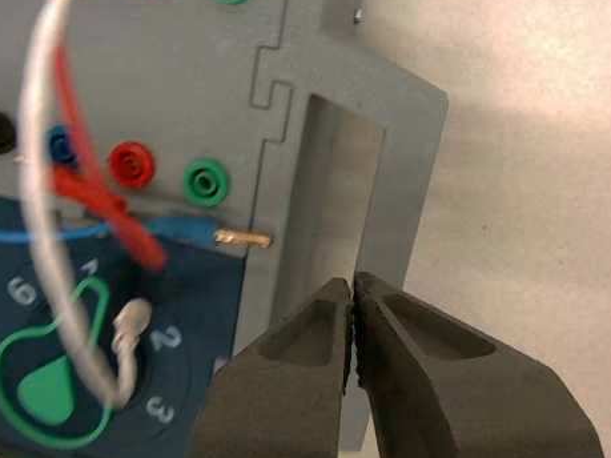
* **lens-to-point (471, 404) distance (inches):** 3
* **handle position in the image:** (404, 177)
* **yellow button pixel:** Not in frame
